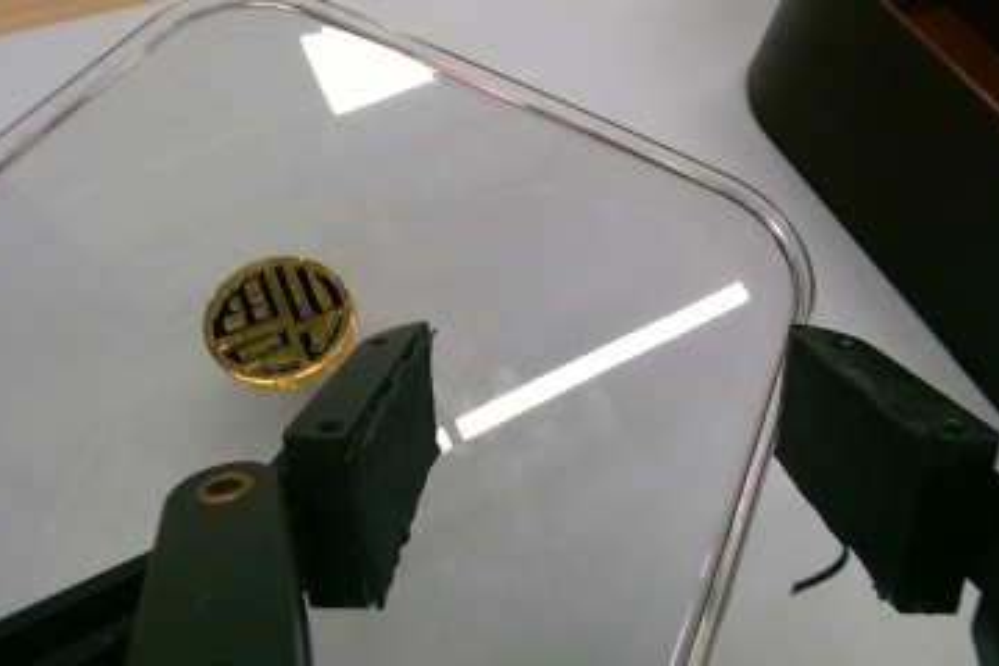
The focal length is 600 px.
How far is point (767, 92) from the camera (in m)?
0.23
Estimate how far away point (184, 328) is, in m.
0.17
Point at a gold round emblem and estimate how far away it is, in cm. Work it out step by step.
Location: (278, 320)
Opposite edges: (211, 355), (345, 288)
Size in the image = √((345 - 211)² + (355 - 288)²) = 150 px
True size ≈ 3.2 cm
Distance from the camera = focal length × true size / size in the image = 600 × 3.2 / 150 = 12.8 cm
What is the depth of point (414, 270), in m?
0.19
